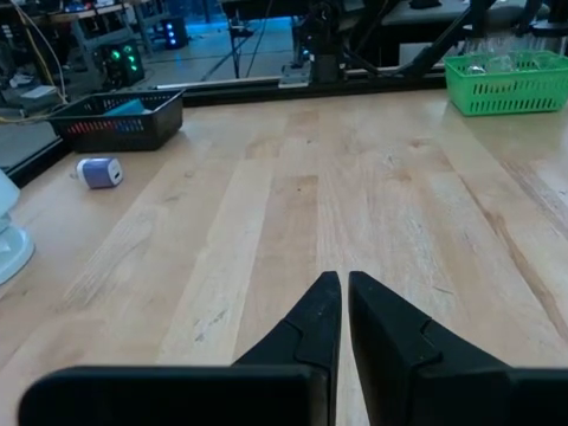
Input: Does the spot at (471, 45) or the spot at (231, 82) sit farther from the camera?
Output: The spot at (231, 82).
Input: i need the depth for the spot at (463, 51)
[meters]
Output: 0.533 metres.
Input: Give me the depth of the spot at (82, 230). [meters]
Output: 0.359 metres.
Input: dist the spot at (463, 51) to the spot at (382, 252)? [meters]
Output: 0.405 metres.
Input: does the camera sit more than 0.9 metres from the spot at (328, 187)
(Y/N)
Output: N.
